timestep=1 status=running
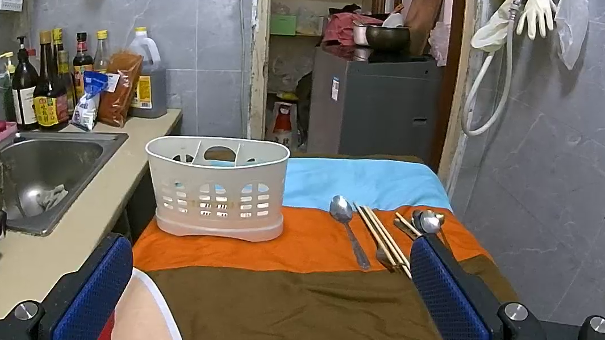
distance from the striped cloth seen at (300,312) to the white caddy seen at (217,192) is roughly 182 mm
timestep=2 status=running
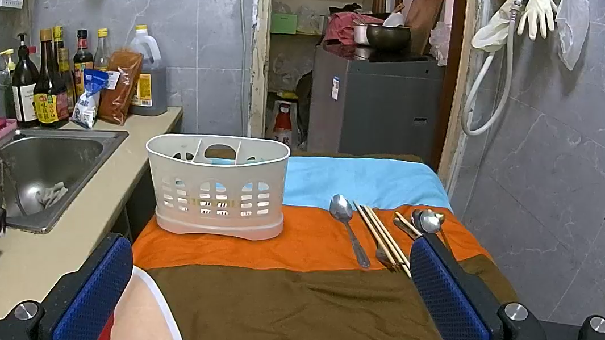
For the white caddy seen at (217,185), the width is 177 mm.
